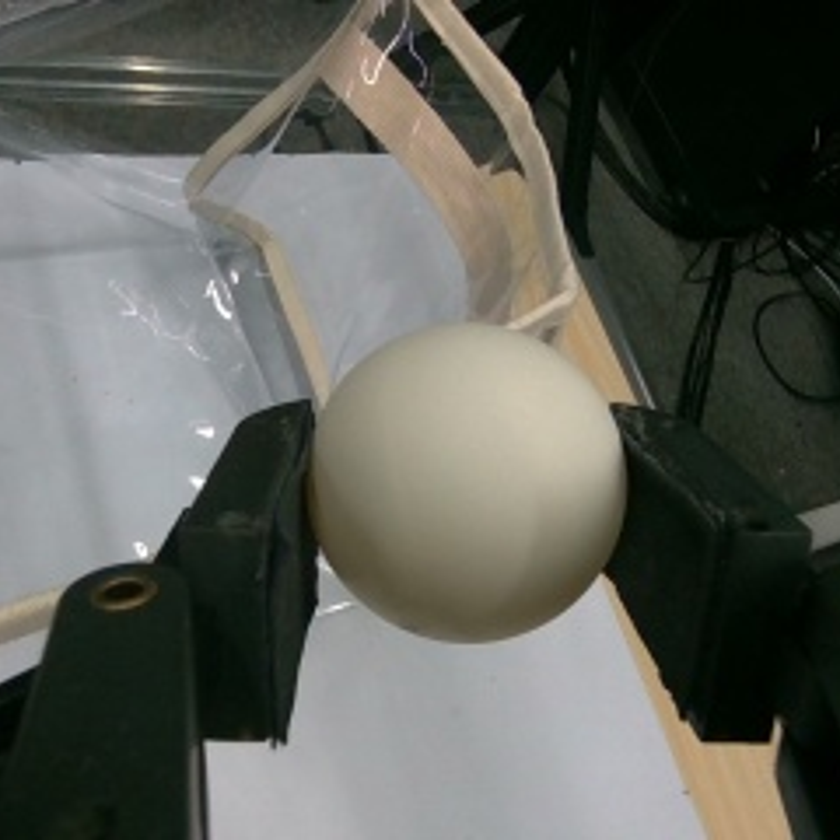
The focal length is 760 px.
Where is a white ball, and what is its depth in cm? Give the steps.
Pixel: (467, 460)
Endpoints: (467, 327), (467, 638)
Size in pixels = 638 - 327 = 311 px
Actual size ≈ 3.8 cm
Distance from the camera = focal length * actual size / size in pixels = 760 * 3.8 / 311 = 9.3 cm
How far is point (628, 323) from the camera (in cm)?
142.6
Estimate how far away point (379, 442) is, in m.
0.088
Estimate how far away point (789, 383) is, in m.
1.516
